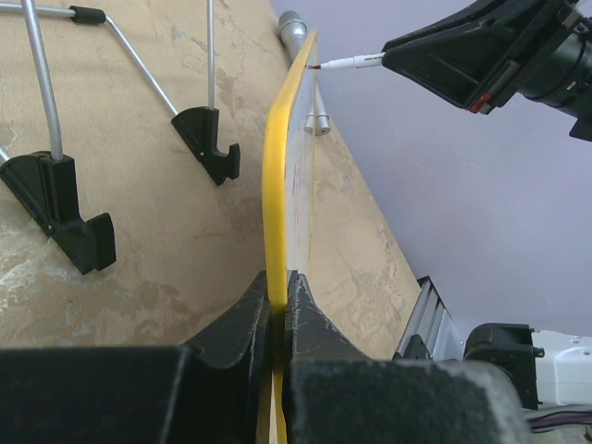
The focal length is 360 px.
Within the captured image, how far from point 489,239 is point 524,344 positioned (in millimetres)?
298

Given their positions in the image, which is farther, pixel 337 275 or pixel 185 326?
pixel 337 275

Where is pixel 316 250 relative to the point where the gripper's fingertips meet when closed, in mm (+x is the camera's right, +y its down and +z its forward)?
(26, 5, 276)

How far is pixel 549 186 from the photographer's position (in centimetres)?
57.4

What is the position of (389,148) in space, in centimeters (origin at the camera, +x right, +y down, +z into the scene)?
(16.2, -14.1, 66.5)

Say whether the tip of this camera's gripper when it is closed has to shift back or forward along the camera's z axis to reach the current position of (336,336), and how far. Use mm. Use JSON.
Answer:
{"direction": "back", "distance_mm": 56}

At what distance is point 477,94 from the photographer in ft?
0.962

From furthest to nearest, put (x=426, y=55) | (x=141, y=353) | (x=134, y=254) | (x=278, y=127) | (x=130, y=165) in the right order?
1. (x=426, y=55)
2. (x=130, y=165)
3. (x=134, y=254)
4. (x=278, y=127)
5. (x=141, y=353)

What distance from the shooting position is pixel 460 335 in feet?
2.277

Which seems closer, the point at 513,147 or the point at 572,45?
the point at 572,45

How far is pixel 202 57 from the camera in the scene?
1.306ft

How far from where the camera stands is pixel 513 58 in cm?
27.0

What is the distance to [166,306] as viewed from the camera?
24.0 centimetres

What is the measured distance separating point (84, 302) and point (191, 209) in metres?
0.113

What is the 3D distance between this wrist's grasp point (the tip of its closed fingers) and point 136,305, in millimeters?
124

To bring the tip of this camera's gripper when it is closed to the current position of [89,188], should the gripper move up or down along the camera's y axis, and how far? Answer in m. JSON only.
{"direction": "up", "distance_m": 0.048}

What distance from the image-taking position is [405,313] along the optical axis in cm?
55.7

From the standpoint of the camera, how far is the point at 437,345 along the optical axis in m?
0.586

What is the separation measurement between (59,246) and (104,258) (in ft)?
0.084

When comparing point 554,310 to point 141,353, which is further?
point 554,310

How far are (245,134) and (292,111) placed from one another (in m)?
0.316

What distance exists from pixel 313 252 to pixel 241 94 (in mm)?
208

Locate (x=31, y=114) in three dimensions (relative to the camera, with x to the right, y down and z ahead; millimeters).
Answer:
(-168, -69, 221)

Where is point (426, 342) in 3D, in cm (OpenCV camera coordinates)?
(19.4, 18.3, 55.7)

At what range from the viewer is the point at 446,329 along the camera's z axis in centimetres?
64.9

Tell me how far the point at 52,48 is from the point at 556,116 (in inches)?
25.32

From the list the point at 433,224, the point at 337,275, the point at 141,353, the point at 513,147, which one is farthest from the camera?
the point at 433,224
